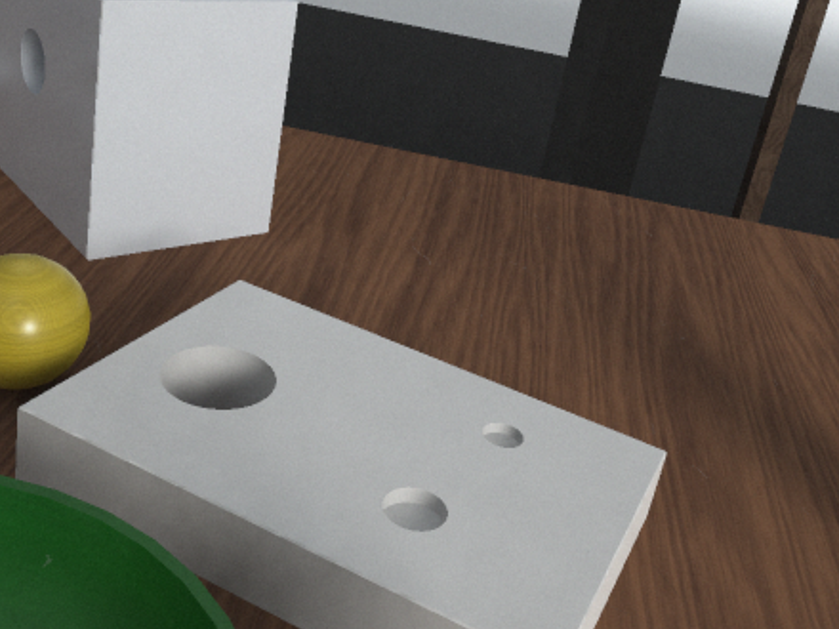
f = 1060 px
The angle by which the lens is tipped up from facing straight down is 62 degrees.
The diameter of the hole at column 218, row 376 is 3 centimetres.
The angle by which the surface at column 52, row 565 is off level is 53 degrees.
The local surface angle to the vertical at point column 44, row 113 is 0 degrees.
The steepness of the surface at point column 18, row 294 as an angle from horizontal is 38 degrees.
